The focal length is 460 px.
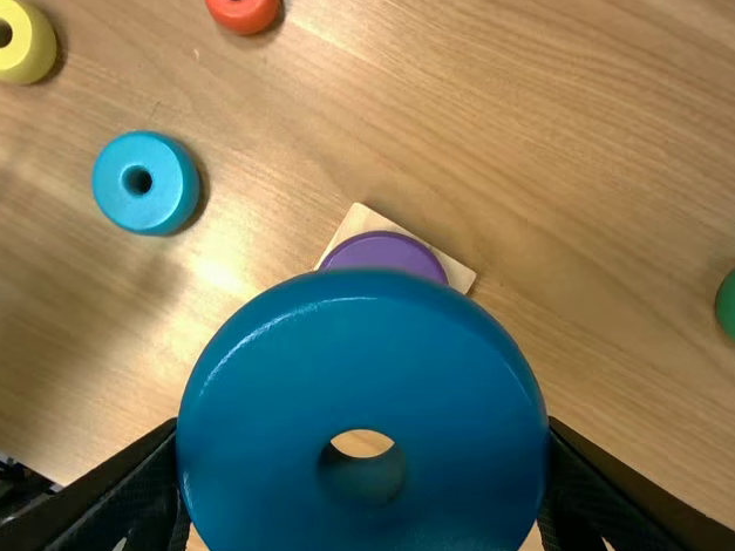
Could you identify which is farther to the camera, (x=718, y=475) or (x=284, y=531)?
(x=718, y=475)

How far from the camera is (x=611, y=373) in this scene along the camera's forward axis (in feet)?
0.944

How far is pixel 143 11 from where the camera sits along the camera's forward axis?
0.277 meters

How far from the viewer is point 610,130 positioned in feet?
0.905

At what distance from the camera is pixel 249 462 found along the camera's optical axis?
0.245ft

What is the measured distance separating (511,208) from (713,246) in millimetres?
126

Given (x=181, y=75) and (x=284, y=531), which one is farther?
(x=181, y=75)

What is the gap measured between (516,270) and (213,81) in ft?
0.727

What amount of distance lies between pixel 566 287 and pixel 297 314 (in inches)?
9.96

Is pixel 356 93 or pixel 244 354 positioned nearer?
pixel 244 354

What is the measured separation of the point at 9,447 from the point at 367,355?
35.0 cm

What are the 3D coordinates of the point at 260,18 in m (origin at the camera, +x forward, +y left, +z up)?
(0.262, 0.062, 0.150)

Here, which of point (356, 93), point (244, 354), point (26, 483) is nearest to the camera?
point (244, 354)

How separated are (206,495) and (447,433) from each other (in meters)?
0.043

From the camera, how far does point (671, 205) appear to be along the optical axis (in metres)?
0.279

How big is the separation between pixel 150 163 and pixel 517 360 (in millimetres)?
257

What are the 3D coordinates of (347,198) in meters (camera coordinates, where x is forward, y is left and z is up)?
(0.283, 0.012, 0.048)

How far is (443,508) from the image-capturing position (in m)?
0.077

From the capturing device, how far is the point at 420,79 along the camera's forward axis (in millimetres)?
276

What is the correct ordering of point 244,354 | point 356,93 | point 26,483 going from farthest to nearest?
point 26,483 > point 356,93 > point 244,354

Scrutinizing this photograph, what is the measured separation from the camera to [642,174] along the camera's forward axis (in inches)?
10.93

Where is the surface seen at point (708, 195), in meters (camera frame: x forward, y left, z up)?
(0.278, -0.208, 0.049)

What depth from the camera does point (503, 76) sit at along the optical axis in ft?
0.902
